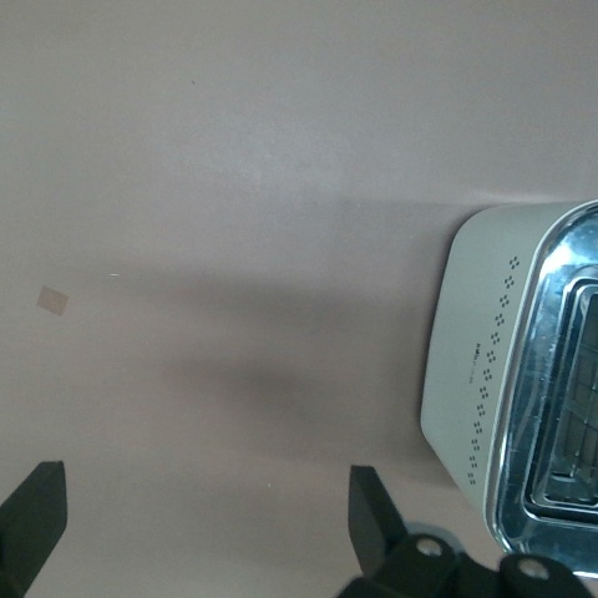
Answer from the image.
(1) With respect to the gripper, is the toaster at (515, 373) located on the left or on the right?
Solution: Right.
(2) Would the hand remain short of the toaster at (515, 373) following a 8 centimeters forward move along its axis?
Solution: Yes.
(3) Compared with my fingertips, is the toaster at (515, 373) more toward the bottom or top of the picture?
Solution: Top.
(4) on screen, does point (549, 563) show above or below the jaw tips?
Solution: Below.
